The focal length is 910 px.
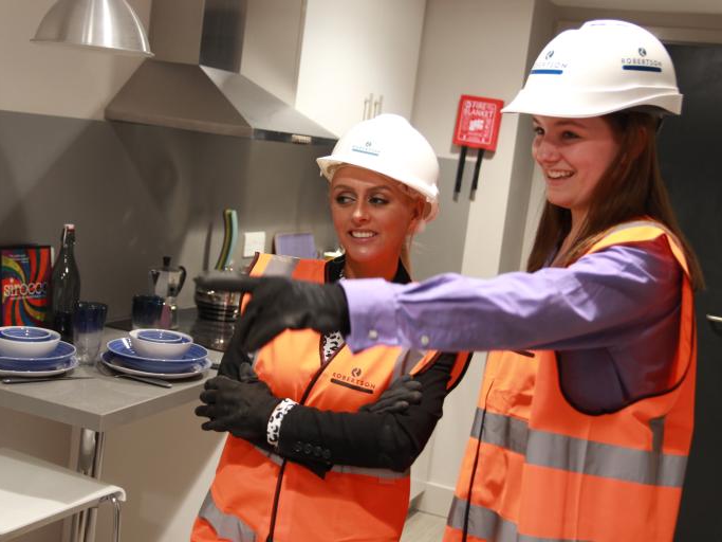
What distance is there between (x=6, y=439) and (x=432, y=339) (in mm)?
1736

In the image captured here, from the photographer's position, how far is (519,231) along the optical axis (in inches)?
167

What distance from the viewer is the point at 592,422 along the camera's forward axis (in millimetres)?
1278

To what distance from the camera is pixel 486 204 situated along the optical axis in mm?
3944

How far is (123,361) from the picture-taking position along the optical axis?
7.28 ft

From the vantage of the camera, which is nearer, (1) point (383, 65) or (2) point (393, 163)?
(2) point (393, 163)

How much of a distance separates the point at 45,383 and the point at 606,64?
1409 mm

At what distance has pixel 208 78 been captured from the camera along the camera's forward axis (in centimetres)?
256

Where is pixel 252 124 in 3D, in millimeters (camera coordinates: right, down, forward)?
(-290, -390, 2423)

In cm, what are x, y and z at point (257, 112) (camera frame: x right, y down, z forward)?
(-29, -44, 255)

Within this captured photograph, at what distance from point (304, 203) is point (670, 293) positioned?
2635 millimetres

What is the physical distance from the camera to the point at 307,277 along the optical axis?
1887 mm

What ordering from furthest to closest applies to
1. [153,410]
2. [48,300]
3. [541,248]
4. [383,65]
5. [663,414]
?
[383,65] > [48,300] > [153,410] > [541,248] > [663,414]

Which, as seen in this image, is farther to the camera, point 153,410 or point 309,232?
point 309,232

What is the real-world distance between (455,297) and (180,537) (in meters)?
2.09

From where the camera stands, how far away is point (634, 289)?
1.12m

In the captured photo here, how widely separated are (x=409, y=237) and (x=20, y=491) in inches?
38.5

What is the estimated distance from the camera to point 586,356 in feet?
4.04

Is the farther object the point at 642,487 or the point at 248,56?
the point at 248,56

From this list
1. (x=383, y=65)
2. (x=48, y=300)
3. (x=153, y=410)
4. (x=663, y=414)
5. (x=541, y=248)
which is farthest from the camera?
(x=383, y=65)

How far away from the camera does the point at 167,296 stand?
2769 mm

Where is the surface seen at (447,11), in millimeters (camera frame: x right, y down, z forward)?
(375, -1123, 3950)

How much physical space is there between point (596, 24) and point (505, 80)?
2.59 meters
